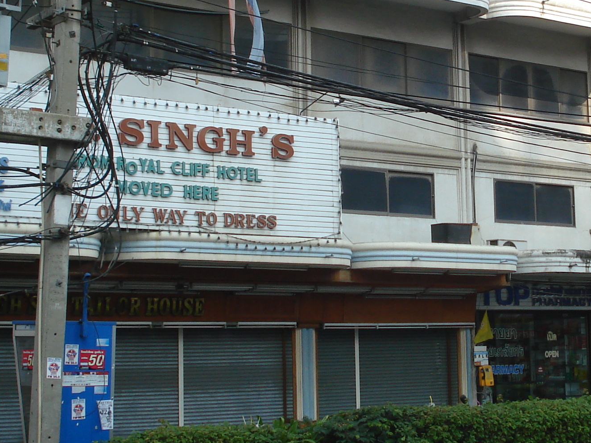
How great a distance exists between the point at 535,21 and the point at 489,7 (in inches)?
49.3

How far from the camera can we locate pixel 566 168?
81.5 ft

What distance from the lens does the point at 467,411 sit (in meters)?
14.0

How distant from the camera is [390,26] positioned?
22.6m

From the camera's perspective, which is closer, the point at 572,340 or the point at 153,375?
the point at 153,375

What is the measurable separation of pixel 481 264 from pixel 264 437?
899 centimetres

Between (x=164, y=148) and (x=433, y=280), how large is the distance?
597cm

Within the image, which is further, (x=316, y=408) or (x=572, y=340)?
(x=572, y=340)

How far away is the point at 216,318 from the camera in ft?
64.1

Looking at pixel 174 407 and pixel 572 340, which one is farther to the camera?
pixel 572 340

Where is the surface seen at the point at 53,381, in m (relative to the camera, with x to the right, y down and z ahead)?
(-2.28, 1.51, 11.81)

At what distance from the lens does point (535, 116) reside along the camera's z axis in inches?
961

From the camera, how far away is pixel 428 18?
23.1 m

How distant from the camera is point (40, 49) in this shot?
1913 centimetres

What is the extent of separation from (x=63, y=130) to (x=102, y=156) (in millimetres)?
5536

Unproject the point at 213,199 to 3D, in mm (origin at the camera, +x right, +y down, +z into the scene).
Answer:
(-1234, -340, 18311)

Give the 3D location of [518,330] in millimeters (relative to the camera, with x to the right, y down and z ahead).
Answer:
(4579, 2249, 24209)

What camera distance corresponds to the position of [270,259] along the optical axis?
59.7 ft

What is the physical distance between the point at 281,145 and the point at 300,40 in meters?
3.44

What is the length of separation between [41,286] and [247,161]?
7.09 metres

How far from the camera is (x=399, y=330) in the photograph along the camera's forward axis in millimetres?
21940
